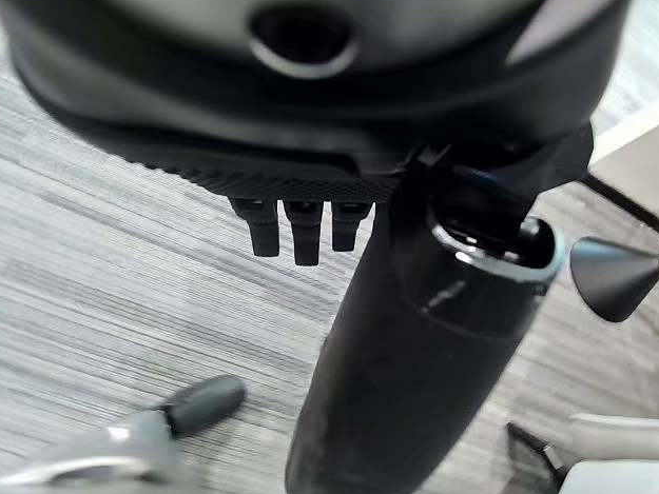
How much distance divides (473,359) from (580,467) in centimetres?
73.9

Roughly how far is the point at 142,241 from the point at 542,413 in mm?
914

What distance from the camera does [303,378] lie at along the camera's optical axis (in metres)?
0.58

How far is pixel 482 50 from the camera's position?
0.156 ft

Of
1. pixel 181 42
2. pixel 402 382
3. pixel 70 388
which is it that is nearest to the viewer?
pixel 181 42

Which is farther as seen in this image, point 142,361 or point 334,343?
point 142,361

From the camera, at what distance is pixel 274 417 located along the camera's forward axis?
0.56 meters

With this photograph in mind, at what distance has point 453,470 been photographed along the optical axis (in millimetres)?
627

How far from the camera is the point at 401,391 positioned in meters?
0.07

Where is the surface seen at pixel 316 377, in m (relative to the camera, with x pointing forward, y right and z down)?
(0.092, -0.004, 0.038)

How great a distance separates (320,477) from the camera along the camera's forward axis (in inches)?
3.52

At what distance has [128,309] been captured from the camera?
1.783 feet

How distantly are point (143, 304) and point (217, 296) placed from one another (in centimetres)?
11.6

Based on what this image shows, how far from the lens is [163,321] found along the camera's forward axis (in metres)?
0.55

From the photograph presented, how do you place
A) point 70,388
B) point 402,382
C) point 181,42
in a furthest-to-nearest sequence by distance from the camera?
1. point 70,388
2. point 402,382
3. point 181,42

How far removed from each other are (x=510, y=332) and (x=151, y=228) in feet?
2.06

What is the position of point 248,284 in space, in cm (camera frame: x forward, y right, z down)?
(59.9, -15.1, 7.1)

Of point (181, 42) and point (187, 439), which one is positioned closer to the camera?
point (181, 42)

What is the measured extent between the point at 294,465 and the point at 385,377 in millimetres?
56

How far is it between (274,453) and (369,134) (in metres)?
0.62

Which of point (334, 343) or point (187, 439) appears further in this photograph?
point (187, 439)

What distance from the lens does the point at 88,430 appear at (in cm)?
48.9

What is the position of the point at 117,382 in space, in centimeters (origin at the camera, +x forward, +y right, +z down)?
(51.5, -33.5, 21.6)
